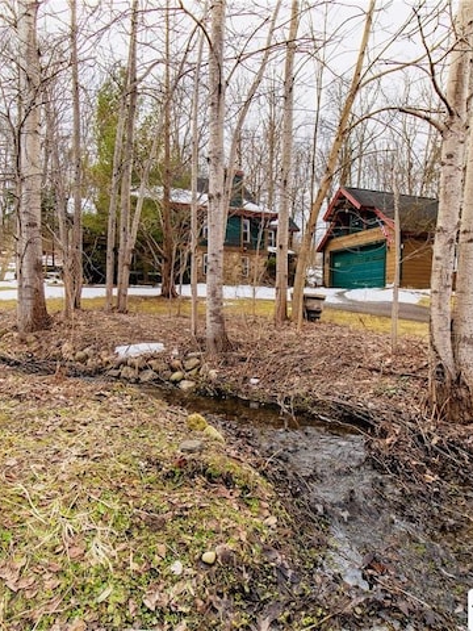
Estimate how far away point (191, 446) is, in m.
3.328
